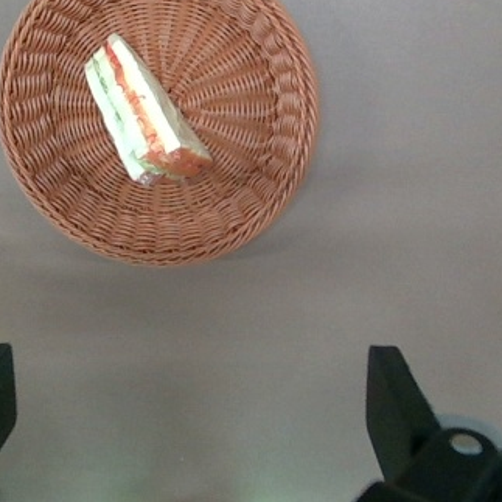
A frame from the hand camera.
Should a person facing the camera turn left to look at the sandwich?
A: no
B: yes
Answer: A
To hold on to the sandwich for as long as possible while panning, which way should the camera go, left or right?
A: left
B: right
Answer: A
